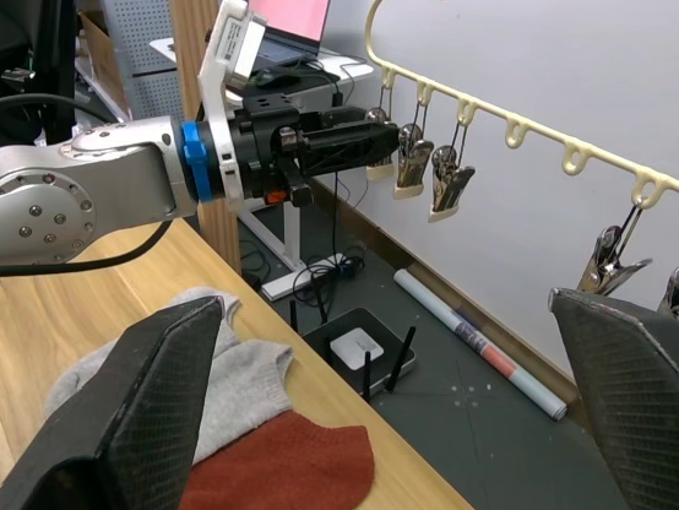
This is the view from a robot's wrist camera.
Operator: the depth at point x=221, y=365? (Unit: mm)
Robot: 431 mm
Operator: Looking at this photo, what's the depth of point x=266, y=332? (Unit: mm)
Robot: 477 mm
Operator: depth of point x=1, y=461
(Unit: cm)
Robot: 36.5 cm
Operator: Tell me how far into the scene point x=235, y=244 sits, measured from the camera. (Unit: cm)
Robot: 68.3 cm
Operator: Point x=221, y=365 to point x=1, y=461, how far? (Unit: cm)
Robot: 17.4 cm
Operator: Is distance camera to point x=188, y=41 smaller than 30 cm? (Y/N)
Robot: N
